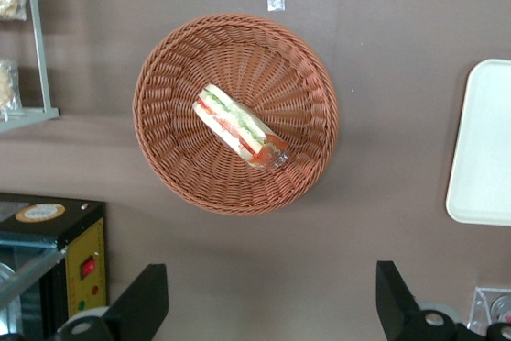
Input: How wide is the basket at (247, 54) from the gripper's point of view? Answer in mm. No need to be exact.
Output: 292
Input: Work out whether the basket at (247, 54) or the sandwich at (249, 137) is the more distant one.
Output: basket
